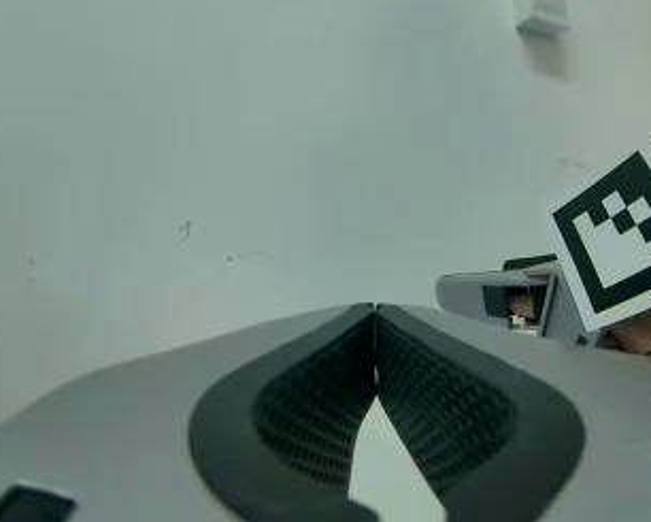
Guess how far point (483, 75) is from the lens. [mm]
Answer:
~372 mm
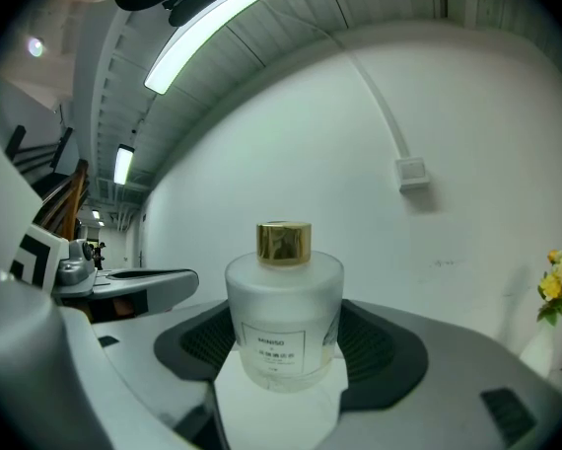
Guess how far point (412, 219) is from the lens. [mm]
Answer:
~340 mm
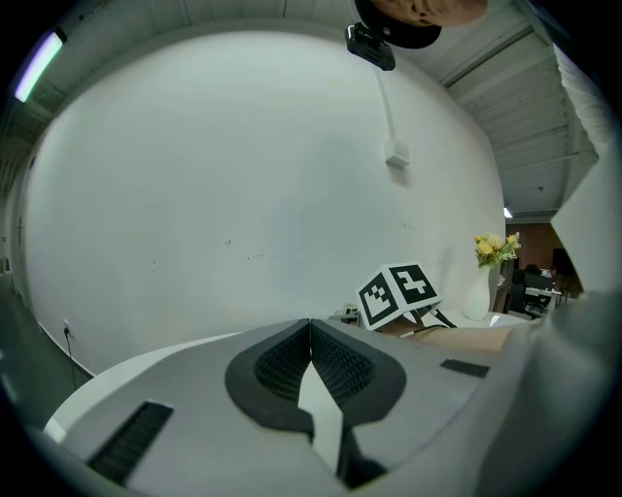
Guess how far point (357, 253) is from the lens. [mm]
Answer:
~426 mm
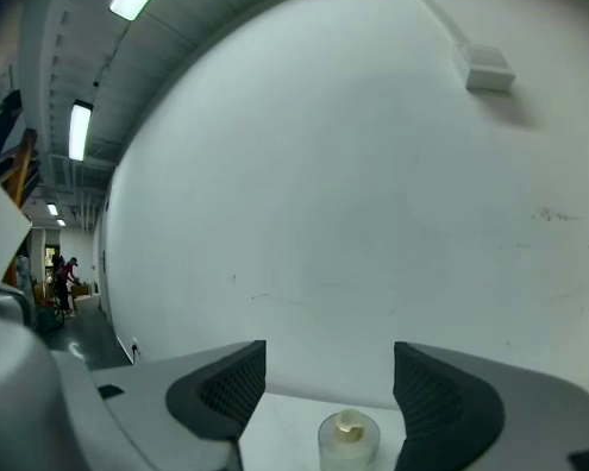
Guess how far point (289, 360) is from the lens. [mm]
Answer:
~296 mm
